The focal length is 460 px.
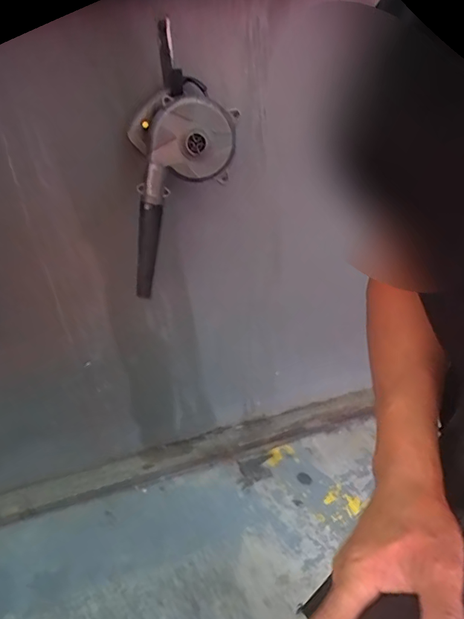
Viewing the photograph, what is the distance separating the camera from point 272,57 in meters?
0.939

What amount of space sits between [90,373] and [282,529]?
0.773 m

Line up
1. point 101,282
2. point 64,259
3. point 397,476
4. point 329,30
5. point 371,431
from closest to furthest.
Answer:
point 397,476, point 329,30, point 64,259, point 101,282, point 371,431

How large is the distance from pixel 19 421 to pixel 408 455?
1.281 metres

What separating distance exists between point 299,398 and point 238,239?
73.0cm

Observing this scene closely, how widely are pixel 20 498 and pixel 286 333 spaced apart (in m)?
1.025

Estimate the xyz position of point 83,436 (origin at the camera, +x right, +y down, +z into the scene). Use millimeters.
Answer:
(-482, 412, 1474)

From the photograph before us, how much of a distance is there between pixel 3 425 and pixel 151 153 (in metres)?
0.944

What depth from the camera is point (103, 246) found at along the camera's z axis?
129.7cm

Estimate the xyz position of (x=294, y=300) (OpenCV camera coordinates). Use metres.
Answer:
(0.208, -0.029, 1.517)

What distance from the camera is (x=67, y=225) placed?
3.657 feet

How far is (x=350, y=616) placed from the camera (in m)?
0.275

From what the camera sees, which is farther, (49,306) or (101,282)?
(101,282)

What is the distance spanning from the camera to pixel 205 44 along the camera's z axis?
85.7cm

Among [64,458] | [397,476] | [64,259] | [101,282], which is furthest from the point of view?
[64,458]

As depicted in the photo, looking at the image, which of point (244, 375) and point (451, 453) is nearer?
point (451, 453)

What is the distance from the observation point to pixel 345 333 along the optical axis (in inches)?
65.29

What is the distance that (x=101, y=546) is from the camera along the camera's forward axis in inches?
55.79

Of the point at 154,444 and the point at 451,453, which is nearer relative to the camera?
the point at 451,453

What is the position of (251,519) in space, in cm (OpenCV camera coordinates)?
(6.2, 68.0, 147.5)

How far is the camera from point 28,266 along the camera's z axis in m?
1.058

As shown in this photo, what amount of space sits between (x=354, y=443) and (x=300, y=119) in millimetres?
1123

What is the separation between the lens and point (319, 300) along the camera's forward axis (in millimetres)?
1568
